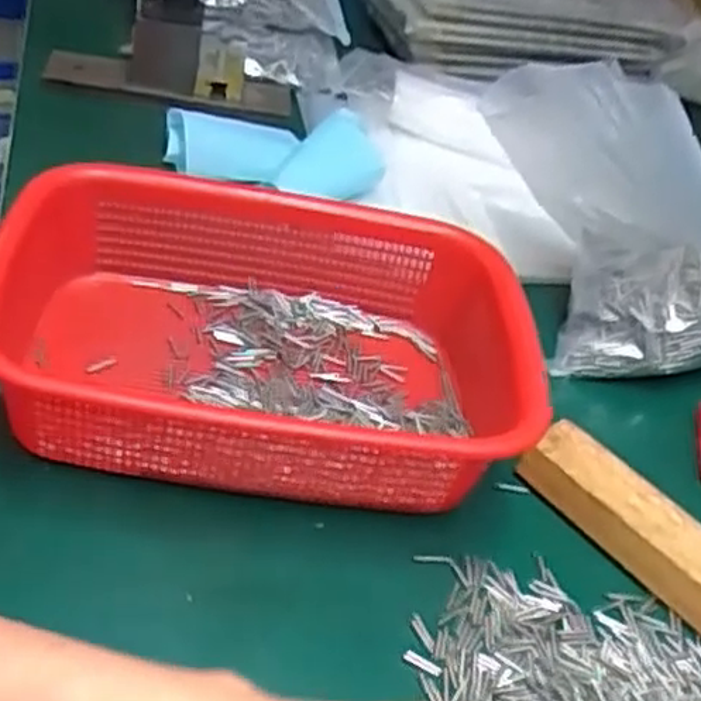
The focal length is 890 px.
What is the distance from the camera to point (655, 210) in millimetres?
575

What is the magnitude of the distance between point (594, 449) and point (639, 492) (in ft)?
0.107

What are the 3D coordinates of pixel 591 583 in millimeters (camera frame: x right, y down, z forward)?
(121, 121, 461)

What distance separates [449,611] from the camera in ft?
1.399

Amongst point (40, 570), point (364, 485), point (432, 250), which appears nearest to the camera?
point (40, 570)

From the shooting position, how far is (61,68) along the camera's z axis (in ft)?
2.561

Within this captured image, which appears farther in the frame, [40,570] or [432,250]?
[432,250]

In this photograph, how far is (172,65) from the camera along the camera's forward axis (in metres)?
0.785

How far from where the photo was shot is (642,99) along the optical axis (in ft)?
1.647

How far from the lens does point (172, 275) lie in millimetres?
574

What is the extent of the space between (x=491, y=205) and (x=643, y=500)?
13.80 inches

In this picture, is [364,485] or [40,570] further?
[364,485]

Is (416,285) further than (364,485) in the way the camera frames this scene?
Yes

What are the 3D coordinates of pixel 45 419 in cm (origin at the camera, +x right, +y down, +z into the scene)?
(-14.6, 3.4, 40.8)

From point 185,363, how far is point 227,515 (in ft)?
0.360

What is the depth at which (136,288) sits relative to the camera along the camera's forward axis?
22.22 inches

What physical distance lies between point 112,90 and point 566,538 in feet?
1.759

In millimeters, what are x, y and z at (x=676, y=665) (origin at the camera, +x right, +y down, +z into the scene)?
(153, 152, 433)

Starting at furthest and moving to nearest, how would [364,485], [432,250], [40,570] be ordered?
[432,250] → [364,485] → [40,570]

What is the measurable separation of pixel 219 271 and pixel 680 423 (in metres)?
0.315

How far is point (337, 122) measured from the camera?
0.717 m

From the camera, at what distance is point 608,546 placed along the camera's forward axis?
0.475 meters

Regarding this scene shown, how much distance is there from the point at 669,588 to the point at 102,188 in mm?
386
